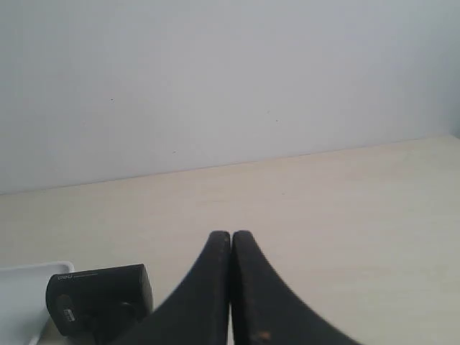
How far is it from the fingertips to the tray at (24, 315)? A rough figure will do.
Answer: The fingertips are 0.38 m from the tray at (24, 315).
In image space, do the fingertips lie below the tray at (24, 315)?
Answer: No.
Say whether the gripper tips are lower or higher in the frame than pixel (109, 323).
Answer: The gripper tips are higher in the frame.
